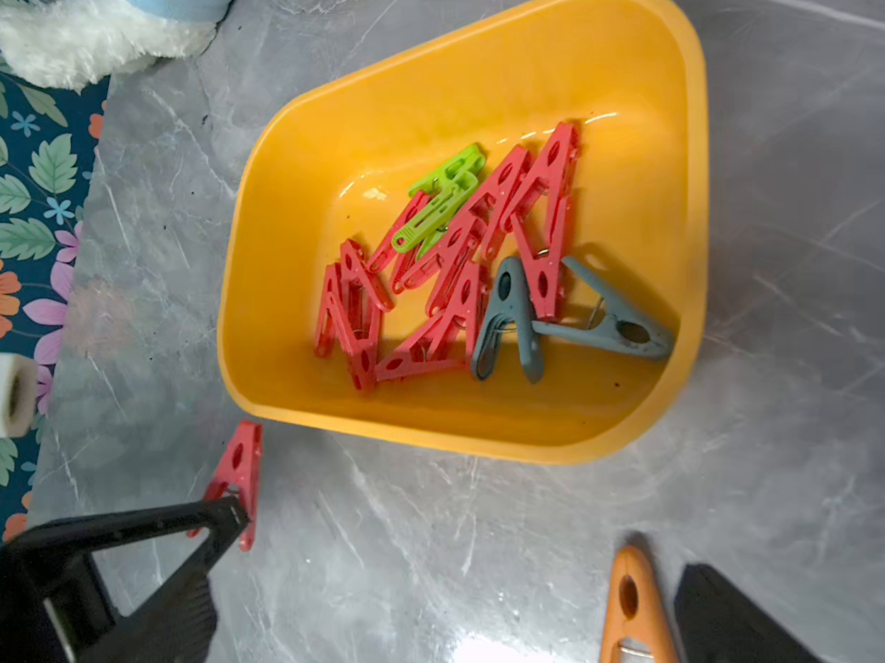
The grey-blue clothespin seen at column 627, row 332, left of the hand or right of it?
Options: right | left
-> right
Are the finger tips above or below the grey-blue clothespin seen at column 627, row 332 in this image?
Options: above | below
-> below
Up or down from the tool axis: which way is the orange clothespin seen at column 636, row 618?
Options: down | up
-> down
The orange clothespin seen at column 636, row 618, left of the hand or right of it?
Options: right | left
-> right
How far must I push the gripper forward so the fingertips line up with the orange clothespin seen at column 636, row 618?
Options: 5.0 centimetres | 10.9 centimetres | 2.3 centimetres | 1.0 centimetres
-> 5.0 centimetres
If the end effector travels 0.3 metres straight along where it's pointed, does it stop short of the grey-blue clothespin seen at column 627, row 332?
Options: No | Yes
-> No
